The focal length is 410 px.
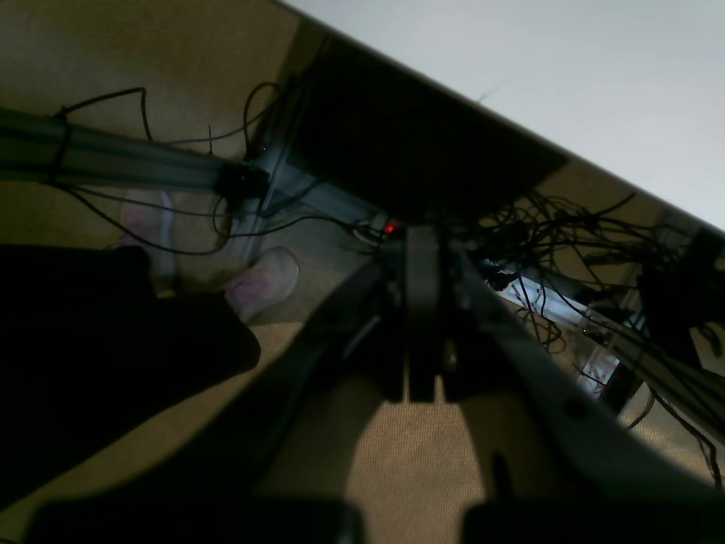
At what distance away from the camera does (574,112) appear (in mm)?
154

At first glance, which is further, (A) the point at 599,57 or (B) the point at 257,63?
(B) the point at 257,63

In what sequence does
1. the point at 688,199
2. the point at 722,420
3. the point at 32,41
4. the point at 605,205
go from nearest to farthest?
the point at 688,199 → the point at 722,420 → the point at 605,205 → the point at 32,41

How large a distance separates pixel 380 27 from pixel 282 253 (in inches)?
30.89

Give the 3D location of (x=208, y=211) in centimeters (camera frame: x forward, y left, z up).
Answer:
(92.0, 32.0, 12.8)

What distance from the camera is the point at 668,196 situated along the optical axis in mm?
149

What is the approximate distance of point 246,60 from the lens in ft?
2.866

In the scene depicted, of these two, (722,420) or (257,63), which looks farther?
(257,63)

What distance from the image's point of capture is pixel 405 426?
1.012m

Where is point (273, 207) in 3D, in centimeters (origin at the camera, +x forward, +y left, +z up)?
(89.7, 18.4, 13.5)

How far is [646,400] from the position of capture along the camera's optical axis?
2.740ft

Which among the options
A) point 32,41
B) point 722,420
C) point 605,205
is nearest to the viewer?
point 722,420

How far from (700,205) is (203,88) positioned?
0.953 meters

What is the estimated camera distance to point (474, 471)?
3.254 feet

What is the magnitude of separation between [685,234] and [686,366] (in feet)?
1.049

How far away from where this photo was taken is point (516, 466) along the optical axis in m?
0.067

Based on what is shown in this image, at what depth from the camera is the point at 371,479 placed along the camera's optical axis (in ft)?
3.444

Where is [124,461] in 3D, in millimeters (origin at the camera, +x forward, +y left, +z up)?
(1136, 606, -489)

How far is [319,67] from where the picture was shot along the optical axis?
840 mm

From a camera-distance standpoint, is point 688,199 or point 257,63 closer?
point 688,199

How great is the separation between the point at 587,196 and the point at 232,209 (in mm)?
725

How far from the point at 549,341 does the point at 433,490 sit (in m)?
0.493

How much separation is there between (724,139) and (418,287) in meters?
0.147
